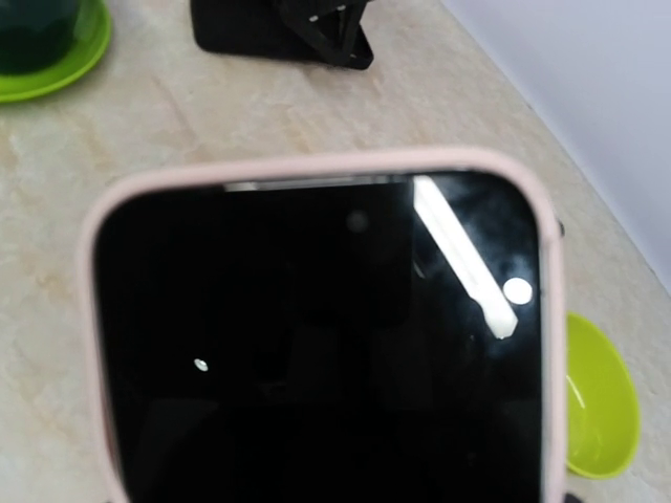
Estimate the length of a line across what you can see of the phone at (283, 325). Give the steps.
Physical span ≈ 7.2 cm
Edge pixels: (85, 325), (563, 325)
Apparent span = 563 - 85 = 478 px
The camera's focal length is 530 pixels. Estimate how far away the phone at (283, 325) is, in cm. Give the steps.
Depth = focal length * physical span / apparent span = 530 * 7.2 / 478 = 8.0 cm
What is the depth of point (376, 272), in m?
0.074
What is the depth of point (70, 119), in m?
0.301
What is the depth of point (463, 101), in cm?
51.3
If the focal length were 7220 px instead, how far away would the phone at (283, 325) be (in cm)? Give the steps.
Depth = focal length * physical span / apparent span = 7220 * 7.2 / 478 = 108.8 cm
